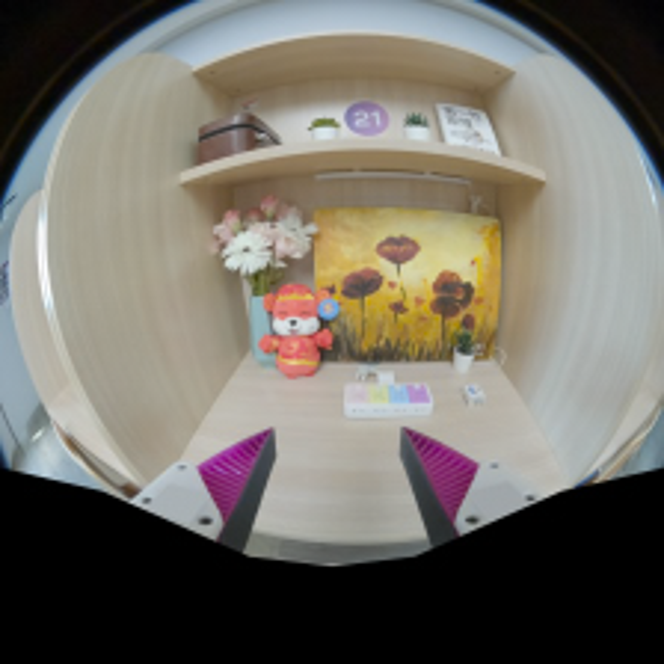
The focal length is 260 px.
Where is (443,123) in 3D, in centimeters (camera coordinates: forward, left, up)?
(44.4, -28.0, 52.8)

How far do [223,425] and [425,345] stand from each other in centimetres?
53.1

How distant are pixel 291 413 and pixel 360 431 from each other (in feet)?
0.504

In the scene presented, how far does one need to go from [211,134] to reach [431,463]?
1.962 feet

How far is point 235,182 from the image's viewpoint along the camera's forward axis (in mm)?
557

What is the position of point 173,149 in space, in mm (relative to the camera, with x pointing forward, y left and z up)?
(340, 319, 363)

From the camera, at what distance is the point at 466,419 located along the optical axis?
47.1cm

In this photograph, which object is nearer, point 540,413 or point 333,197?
point 540,413

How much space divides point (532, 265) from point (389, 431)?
1.586 feet

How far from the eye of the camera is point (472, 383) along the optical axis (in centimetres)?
56.9

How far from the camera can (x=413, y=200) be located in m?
0.593

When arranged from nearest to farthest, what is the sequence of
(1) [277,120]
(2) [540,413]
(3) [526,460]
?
(3) [526,460] < (2) [540,413] < (1) [277,120]

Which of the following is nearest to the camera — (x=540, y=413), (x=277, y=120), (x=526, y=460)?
(x=526, y=460)

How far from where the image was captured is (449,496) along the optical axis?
0.258 ft

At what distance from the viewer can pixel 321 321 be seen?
26.39 inches

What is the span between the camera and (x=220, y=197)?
0.564 m

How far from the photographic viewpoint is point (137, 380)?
0.330m

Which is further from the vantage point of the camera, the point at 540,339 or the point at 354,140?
the point at 540,339

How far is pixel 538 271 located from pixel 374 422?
0.487m

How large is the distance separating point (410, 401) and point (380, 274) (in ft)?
1.025

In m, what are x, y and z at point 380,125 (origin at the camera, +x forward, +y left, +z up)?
(0.508, -0.126, 0.535)

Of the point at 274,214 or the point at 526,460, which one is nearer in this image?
the point at 526,460

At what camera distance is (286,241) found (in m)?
0.552
